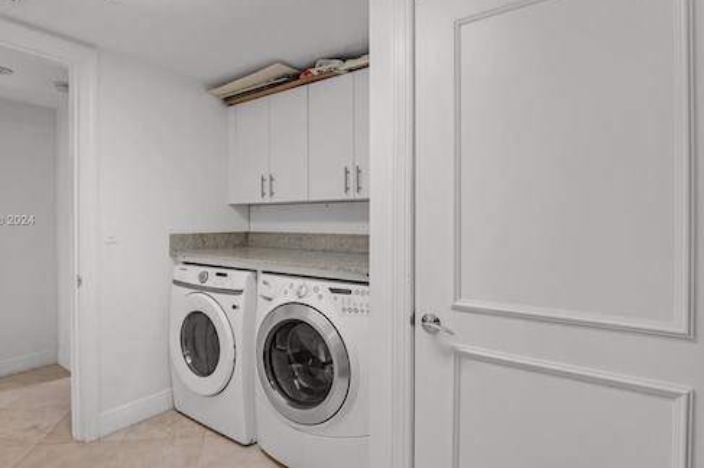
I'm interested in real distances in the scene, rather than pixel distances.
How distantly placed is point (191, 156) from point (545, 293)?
7.41 feet

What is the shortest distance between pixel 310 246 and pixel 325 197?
0.49 metres

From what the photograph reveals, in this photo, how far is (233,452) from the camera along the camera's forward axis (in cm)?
208

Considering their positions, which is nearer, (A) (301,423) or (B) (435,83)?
(B) (435,83)

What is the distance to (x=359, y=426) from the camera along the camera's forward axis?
5.72 feet

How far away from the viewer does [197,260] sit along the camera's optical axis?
238cm

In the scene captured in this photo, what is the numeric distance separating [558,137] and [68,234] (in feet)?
11.4

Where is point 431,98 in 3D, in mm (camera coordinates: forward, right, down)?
(1415, 269, -474)

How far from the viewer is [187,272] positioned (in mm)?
2349

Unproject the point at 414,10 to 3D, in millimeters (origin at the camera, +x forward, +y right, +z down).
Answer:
(1449, 217, -809)

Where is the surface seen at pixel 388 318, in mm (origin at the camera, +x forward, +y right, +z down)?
(1537, 127, 315)

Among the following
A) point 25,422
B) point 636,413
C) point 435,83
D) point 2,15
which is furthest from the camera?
point 25,422

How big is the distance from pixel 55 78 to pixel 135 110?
783mm

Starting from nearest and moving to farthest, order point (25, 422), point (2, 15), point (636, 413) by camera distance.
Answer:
point (636, 413)
point (2, 15)
point (25, 422)

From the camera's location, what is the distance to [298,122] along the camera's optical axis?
249 centimetres

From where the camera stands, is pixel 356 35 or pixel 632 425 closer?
pixel 632 425

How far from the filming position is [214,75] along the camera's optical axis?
2.58m

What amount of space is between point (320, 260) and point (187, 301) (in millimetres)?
889

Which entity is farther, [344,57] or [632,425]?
[344,57]

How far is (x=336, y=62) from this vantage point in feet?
7.29

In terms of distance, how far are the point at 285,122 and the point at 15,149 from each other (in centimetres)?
228

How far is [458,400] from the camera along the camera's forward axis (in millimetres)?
1417

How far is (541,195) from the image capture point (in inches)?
49.9
